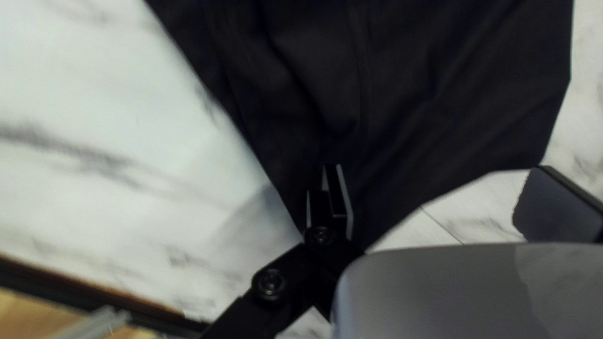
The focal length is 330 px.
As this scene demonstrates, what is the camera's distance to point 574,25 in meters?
0.253

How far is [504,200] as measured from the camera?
365 mm

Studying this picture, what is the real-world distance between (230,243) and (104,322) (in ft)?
0.491

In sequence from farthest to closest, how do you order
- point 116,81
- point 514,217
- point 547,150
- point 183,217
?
point 547,150 → point 183,217 → point 116,81 → point 514,217

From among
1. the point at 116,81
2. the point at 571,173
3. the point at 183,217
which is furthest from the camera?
the point at 571,173

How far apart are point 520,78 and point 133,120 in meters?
0.304

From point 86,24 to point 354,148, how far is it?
0.663ft

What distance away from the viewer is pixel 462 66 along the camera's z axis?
252 millimetres

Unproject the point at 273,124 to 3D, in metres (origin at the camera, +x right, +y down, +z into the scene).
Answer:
(-0.014, -0.036, 0.251)

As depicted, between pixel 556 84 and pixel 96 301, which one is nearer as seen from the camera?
pixel 556 84

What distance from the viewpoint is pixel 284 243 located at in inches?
13.81

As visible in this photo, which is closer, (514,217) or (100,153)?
(514,217)

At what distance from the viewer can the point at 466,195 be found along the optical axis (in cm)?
35.0

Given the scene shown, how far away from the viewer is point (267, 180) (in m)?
0.297

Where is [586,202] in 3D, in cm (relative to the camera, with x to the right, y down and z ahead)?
(10.3, 1.1, 11.6)

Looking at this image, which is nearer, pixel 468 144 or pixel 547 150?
pixel 468 144

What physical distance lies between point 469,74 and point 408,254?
0.757 ft

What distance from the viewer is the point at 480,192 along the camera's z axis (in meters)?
0.351

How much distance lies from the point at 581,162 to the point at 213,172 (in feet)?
1.238

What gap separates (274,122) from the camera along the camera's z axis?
251 millimetres

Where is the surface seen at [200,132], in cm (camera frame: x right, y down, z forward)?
(-7.2, -3.0, 26.0)

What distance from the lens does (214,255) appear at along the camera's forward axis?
0.345 meters
